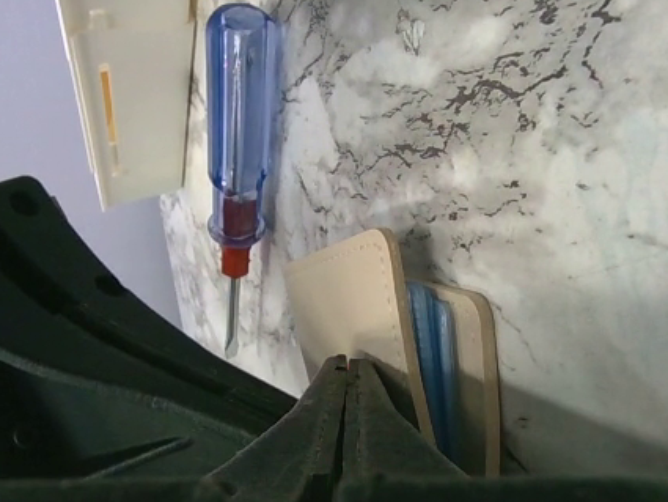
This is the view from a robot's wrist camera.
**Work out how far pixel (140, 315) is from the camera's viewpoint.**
7 inches

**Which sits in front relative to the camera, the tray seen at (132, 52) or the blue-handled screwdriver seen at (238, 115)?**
the blue-handled screwdriver

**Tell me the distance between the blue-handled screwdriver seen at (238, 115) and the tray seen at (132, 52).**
6 inches

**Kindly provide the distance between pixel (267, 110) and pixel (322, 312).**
4 inches

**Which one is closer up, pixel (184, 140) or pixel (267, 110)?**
pixel (267, 110)

